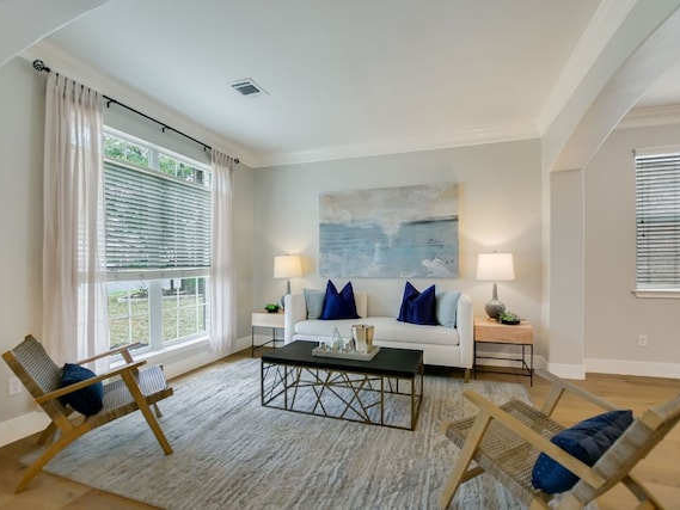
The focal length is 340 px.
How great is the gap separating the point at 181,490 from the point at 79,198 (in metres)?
2.20

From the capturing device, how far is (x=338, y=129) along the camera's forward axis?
13.1 ft

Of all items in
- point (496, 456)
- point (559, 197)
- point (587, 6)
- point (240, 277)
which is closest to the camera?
point (496, 456)

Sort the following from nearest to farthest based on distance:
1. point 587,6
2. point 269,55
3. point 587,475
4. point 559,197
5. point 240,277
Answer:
1. point 587,475
2. point 587,6
3. point 269,55
4. point 559,197
5. point 240,277

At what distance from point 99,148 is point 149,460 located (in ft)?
7.78

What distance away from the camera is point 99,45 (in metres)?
2.38

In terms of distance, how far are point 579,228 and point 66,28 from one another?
4.57 m

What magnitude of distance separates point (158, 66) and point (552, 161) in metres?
3.62

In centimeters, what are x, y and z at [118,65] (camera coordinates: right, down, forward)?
(-174, -149, 263)

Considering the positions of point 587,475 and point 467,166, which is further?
point 467,166

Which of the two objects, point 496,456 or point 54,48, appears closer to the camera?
point 496,456

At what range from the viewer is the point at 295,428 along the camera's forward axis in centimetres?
247

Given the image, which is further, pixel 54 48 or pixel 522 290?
pixel 522 290

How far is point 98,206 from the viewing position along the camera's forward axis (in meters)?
2.74

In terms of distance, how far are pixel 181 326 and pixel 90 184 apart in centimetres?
180

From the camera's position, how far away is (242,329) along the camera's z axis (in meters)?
4.66

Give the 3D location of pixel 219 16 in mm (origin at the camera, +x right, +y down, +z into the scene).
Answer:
(-755, -1487, 2108)

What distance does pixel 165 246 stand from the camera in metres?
3.52

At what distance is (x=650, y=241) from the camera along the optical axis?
3692 millimetres

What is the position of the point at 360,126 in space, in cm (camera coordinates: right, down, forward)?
(22, -147, 390)

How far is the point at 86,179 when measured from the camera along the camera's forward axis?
2.62 m

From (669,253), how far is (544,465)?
3.58 metres

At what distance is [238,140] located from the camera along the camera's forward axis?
4321 millimetres
